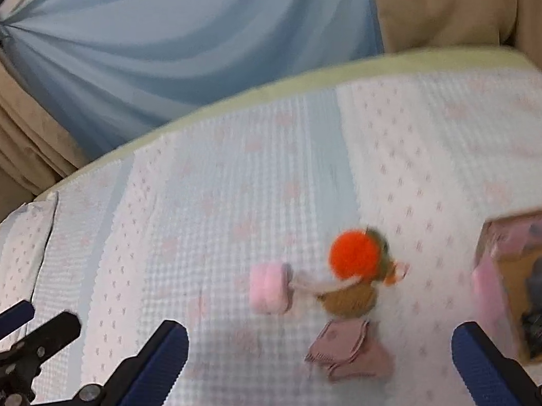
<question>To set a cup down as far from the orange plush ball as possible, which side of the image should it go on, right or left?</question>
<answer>left</answer>
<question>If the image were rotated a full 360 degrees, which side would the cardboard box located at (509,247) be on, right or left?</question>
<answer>right</answer>
